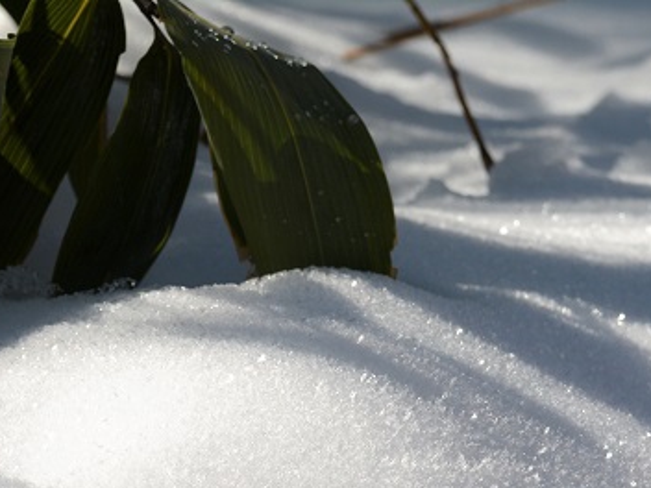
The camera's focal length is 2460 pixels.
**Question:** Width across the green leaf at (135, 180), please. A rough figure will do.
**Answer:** 0.04 m.

